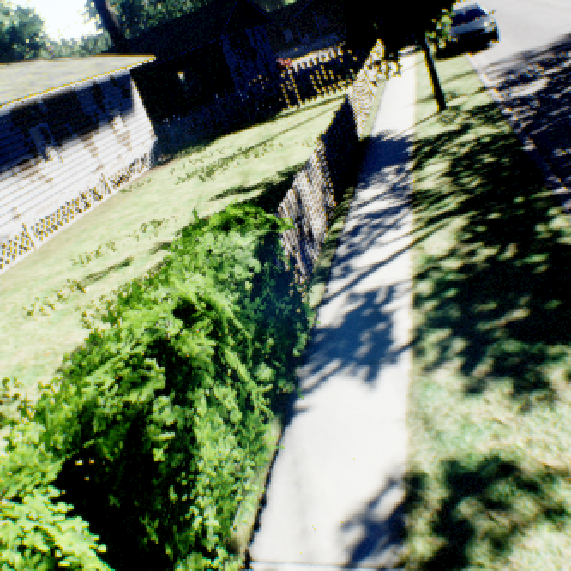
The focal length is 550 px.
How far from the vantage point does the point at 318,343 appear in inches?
261

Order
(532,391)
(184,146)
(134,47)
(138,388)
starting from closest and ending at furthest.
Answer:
(138,388), (532,391), (184,146), (134,47)

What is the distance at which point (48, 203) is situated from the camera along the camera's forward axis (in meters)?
17.3

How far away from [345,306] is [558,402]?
284 centimetres

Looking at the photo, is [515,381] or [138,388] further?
[515,381]

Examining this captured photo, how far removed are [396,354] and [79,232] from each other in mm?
13682

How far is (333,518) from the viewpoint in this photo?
4459 mm

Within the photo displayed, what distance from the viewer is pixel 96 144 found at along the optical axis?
20337 mm

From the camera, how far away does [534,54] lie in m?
17.9

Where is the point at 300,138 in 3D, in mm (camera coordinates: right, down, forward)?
(462, -5120, 18507)

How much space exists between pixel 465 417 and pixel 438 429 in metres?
0.25

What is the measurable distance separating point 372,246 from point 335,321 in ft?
6.67

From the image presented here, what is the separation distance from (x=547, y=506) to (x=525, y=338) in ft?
6.16

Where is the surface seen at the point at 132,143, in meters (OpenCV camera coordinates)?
(-6.74, -6.28, 22.81)

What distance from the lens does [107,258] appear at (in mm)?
13191

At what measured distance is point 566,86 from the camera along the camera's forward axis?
1321 centimetres

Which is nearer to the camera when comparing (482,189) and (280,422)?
(280,422)

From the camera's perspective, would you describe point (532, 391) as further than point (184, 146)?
No

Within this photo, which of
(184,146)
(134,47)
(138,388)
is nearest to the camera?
(138,388)

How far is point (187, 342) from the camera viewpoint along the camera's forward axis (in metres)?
4.15

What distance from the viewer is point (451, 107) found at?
14.7 meters

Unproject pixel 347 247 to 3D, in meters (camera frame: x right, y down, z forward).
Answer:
(0.91, -0.64, 8.79)

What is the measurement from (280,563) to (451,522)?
1.22 meters
